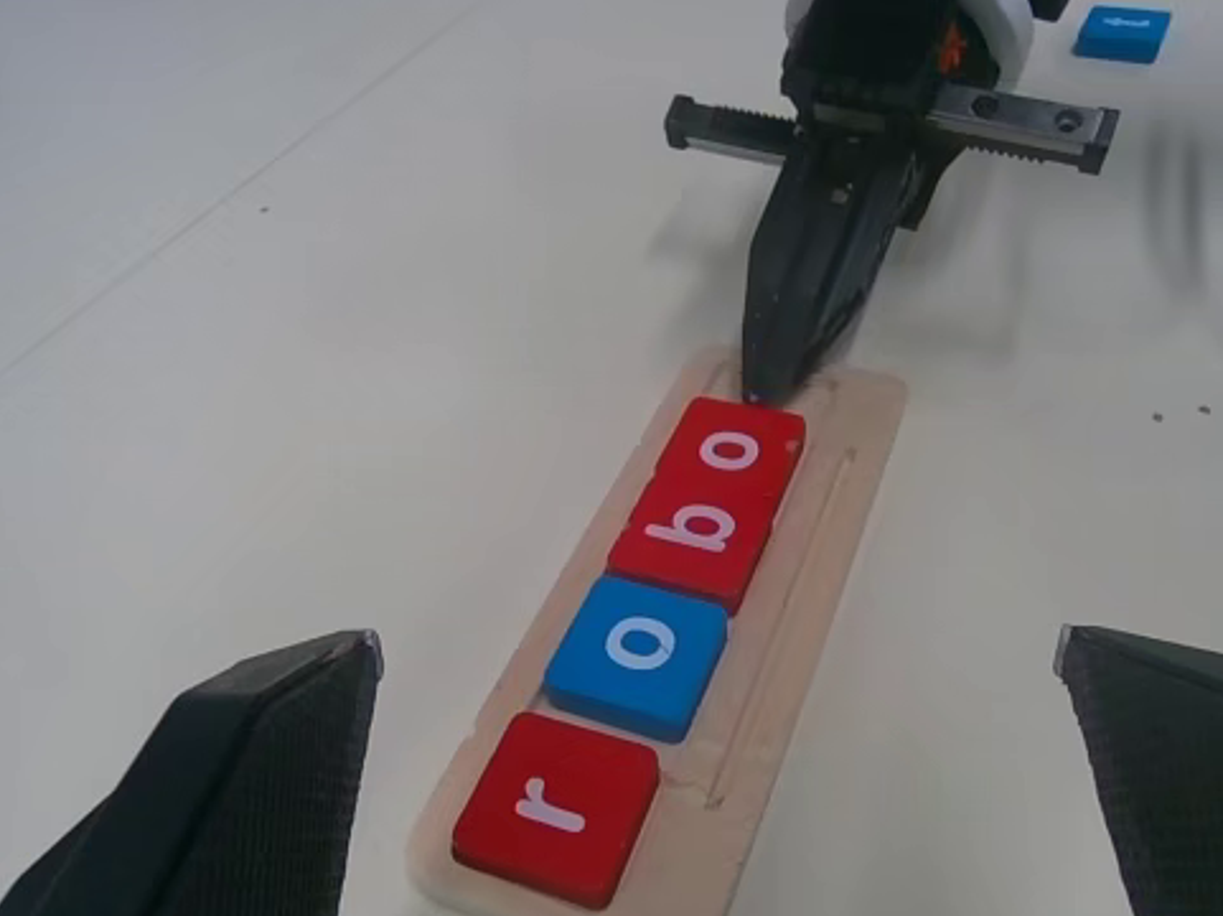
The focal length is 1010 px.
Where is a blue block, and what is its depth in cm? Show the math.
Location: (1125, 31)
Endpoints: (1079, 29), (1165, 38)
Apparent size = √((1165 - 1079)² + (38 - 29)²) = 86 px
Physical size ≈ 3.2 cm
Distance = focal length × physical size / apparent size = 1010 × 3.2 / 86 = 37.6 cm
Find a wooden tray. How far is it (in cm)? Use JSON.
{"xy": [807, 624], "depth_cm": 21.5}
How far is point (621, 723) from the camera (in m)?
0.197
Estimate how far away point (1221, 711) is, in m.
0.078
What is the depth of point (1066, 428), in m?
0.253
